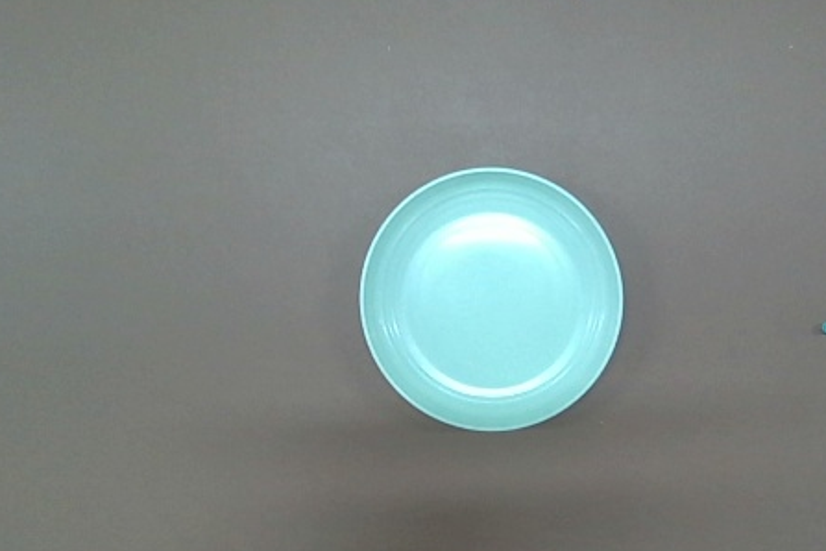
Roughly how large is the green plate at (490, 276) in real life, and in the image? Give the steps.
Physical size ≈ 19.6 cm
Edge pixels: (491, 169), (491, 429)
Size in the image = 429 - 169 = 260 px
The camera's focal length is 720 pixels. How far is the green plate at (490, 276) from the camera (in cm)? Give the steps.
Distance = focal length * physical size / size in the image = 720 * 19.6 / 260 = 54.3 cm
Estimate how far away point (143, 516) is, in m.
0.588
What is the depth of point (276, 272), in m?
0.557
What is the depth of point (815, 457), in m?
0.587
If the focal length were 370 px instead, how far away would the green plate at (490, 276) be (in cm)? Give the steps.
Distance = focal length * physical size / size in the image = 370 * 19.6 / 260 = 27.9 cm
